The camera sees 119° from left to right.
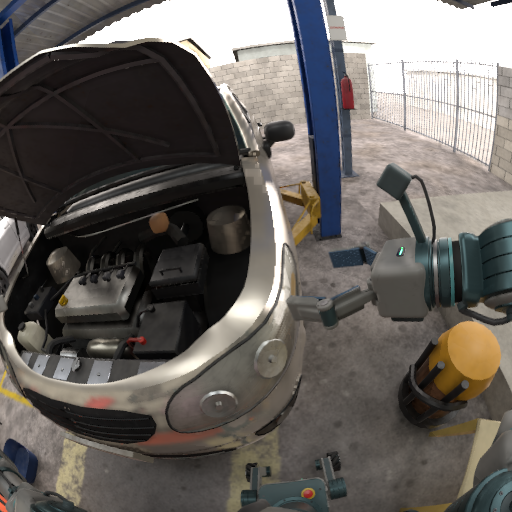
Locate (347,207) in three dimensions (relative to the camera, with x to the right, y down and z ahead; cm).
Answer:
(106.2, -56.3, 268.1)

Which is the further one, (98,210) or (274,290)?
(98,210)

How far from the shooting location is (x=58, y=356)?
68.0 cm

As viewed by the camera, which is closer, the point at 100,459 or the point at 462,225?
the point at 100,459

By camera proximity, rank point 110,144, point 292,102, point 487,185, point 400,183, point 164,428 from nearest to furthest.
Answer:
1. point 400,183
2. point 164,428
3. point 110,144
4. point 487,185
5. point 292,102

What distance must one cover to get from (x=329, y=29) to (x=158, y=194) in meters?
3.10

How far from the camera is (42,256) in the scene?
4.131 feet

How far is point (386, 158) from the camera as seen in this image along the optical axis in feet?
12.69

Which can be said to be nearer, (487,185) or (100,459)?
(100,459)

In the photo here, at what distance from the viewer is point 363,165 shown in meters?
3.69

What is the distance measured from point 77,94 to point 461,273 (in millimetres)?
869

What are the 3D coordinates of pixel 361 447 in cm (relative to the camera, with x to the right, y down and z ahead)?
(53.3, 96.7, 89.4)

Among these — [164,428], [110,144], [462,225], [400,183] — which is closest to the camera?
[400,183]

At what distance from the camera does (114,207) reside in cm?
111.6

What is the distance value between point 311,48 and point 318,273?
175.5cm

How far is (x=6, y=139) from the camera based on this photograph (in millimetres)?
462

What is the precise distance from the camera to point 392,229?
201.6cm

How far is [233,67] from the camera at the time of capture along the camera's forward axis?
648.2 cm

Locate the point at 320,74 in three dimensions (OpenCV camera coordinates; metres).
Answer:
(0.469, -1.320, 1.405)

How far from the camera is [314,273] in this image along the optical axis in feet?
6.42

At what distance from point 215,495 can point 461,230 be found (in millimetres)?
2604

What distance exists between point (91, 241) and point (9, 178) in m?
0.80

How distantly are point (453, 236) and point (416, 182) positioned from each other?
178.8 cm
